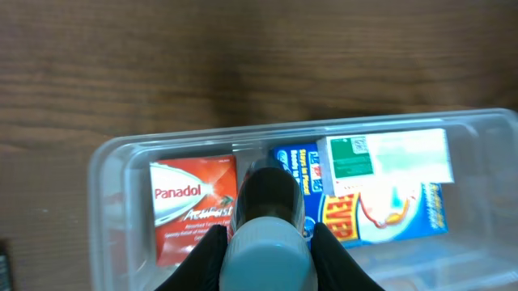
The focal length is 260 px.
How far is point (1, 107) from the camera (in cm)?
22.9
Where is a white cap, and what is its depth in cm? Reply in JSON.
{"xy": [269, 265], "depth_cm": 7.3}
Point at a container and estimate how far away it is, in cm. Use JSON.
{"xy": [463, 259], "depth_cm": 30.9}
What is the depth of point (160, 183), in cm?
21.6
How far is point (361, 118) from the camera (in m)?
0.289
